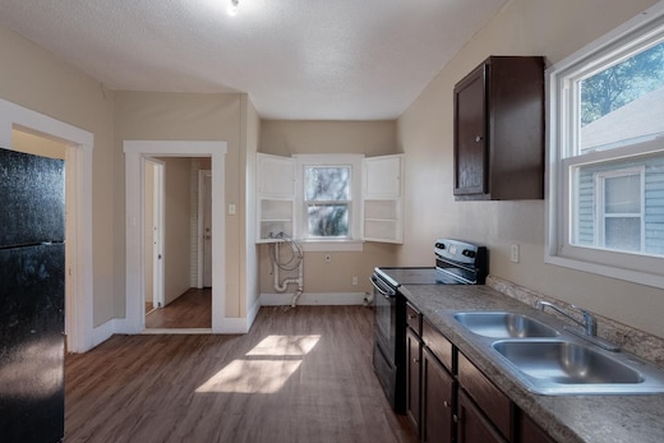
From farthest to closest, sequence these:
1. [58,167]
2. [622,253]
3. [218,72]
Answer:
1. [218,72]
2. [58,167]
3. [622,253]

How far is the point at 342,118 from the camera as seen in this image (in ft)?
16.0

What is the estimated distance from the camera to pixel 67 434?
83.7 inches

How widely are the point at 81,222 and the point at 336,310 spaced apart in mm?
3159

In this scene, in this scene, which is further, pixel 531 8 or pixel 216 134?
pixel 216 134

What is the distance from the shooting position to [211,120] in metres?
3.83

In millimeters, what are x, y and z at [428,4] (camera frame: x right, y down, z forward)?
(605, -1373, 2226)

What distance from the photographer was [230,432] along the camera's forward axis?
2201 millimetres

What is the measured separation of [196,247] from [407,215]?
383 centimetres

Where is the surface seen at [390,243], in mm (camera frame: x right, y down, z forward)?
(794, 297, 4863)

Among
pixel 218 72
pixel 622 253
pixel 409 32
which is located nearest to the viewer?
pixel 622 253

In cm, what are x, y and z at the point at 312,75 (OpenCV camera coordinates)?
(-20, -141, 337)

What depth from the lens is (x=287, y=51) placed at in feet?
9.40

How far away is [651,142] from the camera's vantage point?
1347 millimetres

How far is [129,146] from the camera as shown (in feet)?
12.2

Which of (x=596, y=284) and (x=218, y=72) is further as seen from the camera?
(x=218, y=72)

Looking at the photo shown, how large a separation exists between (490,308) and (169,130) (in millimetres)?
3567

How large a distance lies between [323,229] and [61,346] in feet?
11.6

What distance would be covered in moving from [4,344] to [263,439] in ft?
4.83

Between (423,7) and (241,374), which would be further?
(241,374)

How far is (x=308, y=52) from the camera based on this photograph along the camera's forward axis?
2885 mm

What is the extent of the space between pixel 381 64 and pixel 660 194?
7.66ft

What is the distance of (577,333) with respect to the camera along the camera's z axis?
1.51 m
